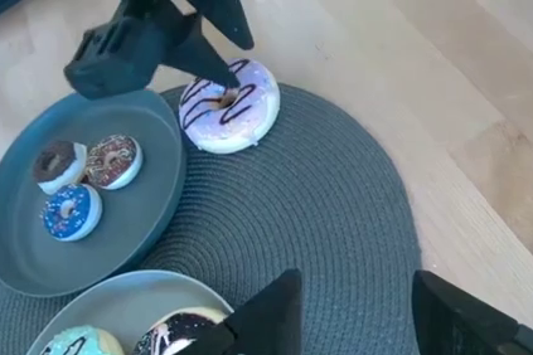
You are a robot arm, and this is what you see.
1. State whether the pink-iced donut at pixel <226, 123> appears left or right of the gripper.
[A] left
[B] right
[A]
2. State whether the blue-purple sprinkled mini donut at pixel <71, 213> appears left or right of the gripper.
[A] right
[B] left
[B]
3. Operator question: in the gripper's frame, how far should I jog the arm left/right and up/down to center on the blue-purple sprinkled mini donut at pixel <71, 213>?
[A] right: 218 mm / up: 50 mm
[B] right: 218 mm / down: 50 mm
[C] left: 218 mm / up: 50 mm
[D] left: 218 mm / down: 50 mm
[D]
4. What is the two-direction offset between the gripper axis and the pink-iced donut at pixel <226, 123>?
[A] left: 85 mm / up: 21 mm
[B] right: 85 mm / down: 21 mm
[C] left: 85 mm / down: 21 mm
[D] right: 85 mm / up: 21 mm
[A]
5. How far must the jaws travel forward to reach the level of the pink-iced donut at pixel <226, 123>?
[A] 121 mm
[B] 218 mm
[B]
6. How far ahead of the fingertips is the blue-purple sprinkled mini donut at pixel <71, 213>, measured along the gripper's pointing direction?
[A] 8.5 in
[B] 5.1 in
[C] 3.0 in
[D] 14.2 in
[A]
